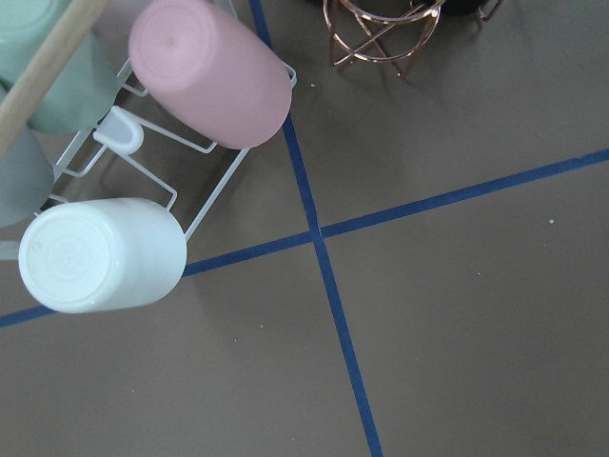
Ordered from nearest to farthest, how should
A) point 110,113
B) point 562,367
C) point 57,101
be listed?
point 110,113 → point 57,101 → point 562,367

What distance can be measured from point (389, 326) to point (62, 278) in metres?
0.26

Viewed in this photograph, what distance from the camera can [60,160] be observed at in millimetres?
386

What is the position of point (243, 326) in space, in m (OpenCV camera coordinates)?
(-0.054, 0.083, 0.386)

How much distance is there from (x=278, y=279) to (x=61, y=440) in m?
0.24

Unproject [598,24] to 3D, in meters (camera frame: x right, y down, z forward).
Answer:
(0.254, -0.179, 0.380)

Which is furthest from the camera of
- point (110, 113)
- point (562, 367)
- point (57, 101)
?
point (562, 367)

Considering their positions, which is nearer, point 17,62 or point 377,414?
point 17,62

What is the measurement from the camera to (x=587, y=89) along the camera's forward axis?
0.38 metres

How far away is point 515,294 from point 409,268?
9.2 cm

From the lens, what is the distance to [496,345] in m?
0.38

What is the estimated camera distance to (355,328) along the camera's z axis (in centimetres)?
38.2

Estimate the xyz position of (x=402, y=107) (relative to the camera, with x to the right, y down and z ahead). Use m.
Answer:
(0.084, -0.108, 0.385)

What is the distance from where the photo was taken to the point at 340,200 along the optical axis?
385 millimetres

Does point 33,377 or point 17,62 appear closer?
point 17,62

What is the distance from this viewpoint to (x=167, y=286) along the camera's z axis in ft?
0.96

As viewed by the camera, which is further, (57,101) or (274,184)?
(274,184)

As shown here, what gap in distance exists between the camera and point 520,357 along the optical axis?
14.80 inches

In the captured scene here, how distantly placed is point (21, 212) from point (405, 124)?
30.4 cm

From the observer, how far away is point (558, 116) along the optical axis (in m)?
0.38

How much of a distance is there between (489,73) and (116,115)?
0.31 meters

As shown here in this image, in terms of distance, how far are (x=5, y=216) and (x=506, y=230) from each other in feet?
1.25

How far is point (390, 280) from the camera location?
1.252 feet
